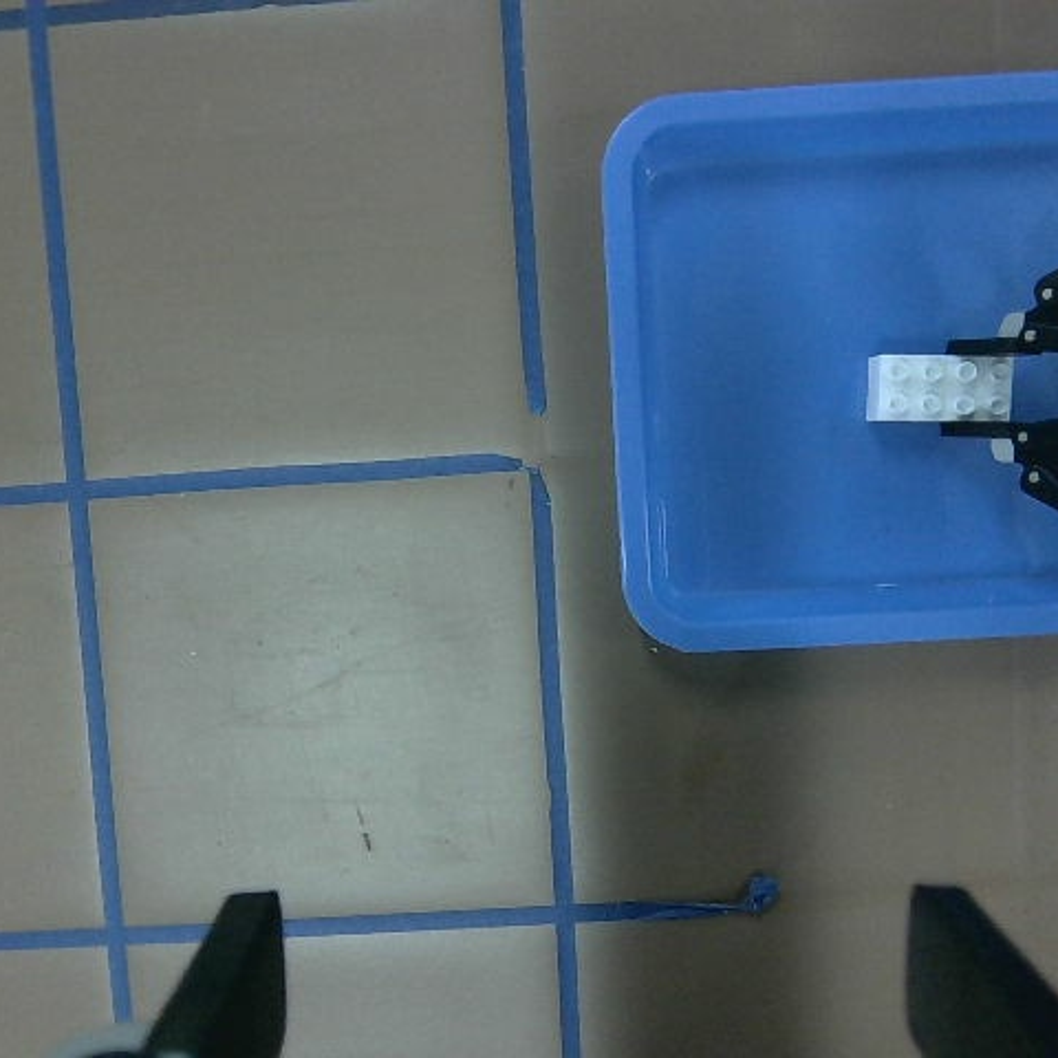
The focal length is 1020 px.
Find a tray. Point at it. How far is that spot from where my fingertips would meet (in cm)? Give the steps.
Where the fingertips would meet: at (600, 899), depth: about 16.0 cm
Tray: at (796, 232), depth: about 51.2 cm
Ahead = object depth - fingertip depth = 51.2 - 16.0 = 35.2 cm
Right of the fingertips: about 12.5 cm
Down from the fingertips: about -20.8 cm
Distance = sqrt(ahead^2 + right^2 + down^2) = sqrt(35.2^2 + 12.5^2 + (-20.8)^2) = 42.8 cm
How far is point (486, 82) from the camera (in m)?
0.514
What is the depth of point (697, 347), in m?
0.517
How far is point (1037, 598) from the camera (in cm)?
50.0
